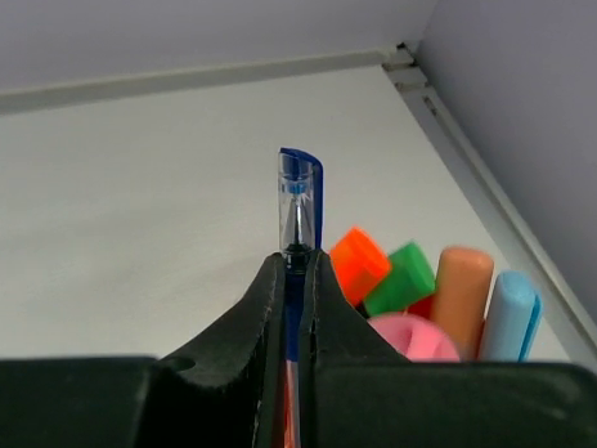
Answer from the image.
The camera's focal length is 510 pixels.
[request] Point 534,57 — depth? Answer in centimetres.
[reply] 39.3 centimetres
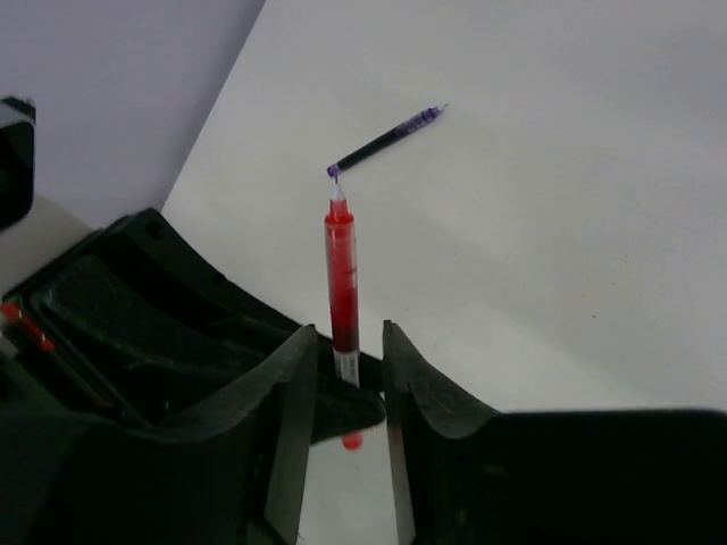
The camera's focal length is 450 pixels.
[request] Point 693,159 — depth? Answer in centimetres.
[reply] 23.7 centimetres
